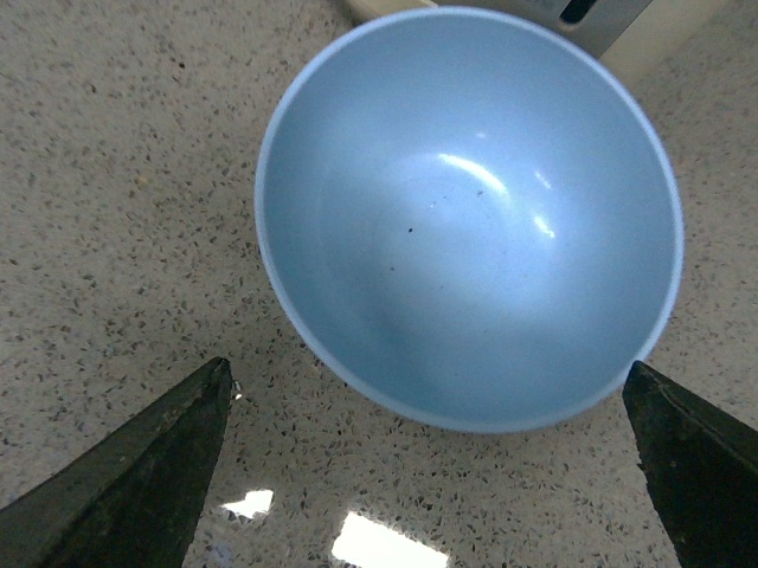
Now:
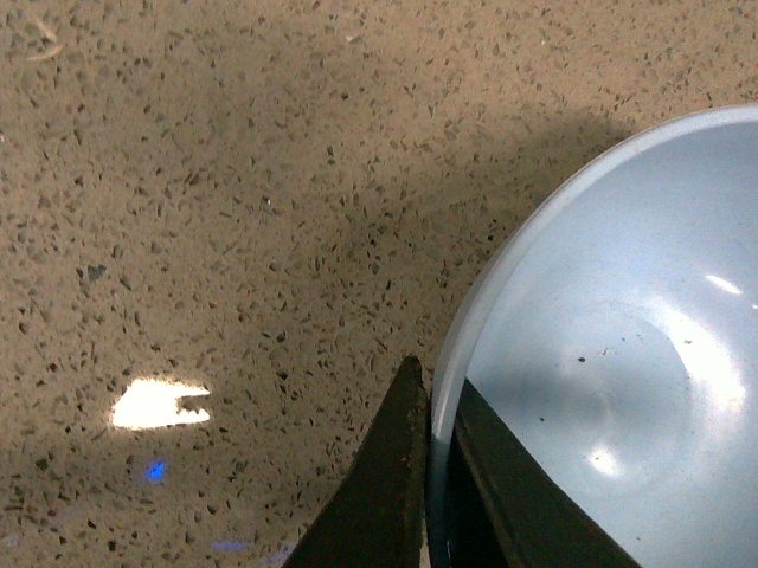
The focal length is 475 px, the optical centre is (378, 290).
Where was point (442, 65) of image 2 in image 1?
out of view
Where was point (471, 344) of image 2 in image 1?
moved
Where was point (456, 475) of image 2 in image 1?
on the gripper
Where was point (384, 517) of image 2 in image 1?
on the gripper
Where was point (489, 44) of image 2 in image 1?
out of view
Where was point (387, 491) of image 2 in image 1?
on the gripper
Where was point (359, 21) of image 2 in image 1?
out of view
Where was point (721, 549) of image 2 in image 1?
out of view
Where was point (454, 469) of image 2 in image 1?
on the gripper
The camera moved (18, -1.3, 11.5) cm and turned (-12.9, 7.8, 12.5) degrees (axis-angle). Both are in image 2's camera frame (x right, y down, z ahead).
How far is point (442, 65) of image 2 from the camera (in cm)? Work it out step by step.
In image 1: out of view, so can't triangulate
Estimated depth: about 14.0 cm
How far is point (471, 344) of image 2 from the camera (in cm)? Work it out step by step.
In image 1: it moved, so can't triangulate
Estimated depth: about 8.0 cm
